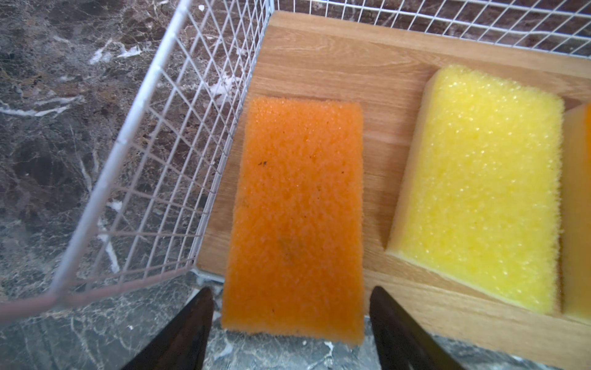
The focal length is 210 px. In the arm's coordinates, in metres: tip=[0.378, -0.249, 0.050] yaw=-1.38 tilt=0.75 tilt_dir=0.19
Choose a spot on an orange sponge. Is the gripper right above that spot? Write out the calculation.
Orange sponge: at (297, 208)
Spot straight below the gripper: (287, 297)
Error right in the image ≈ 0.004 m
Error up in the image ≈ 0.039 m
Image right, in the arm's axes = (cos(yaw), sin(yaw)) = (cos(-1.38), sin(-1.38)) = (0.190, -0.982)
Image up, in the arm's axes = (-sin(yaw), cos(yaw)) = (0.982, 0.190)
Move = error right · image right + error up · image up = 0.004 · (0.190, -0.982) + 0.039 · (0.982, 0.190) = (0.039, 0.003) m
Goal = tip + move = (0.378, -0.249) + (0.039, 0.003) = (0.417, -0.246) m
Distance to move = √(0.039² + 0.003²) = 0.039 m
Lined up (within 0.02 m)? 0.039 ≥ 0.02, so no
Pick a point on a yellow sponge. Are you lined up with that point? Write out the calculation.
Yellow sponge: at (479, 186)
Spot straight below the gripper: (287, 297)
Error right in the image ≈ 0.101 m
Error up in the image ≈ 0.049 m
Image right, in the arm's axes = (cos(yaw), sin(yaw)) = (cos(-1.38), sin(-1.38)) = (0.190, -0.982)
Image up, in the arm's axes = (-sin(yaw), cos(yaw)) = (0.982, 0.190)
Move = error right · image right + error up · image up = 0.101 · (0.190, -0.982) + 0.049 · (0.982, 0.190) = (0.067, -0.090) m
Goal = tip + move = (0.378, -0.249) + (0.067, -0.090) = (0.445, -0.339) m
Distance to move = √(0.067² + (-0.090)²) = 0.112 m
Lined up (within 0.02 m)? 0.112 ≥ 0.02, so no
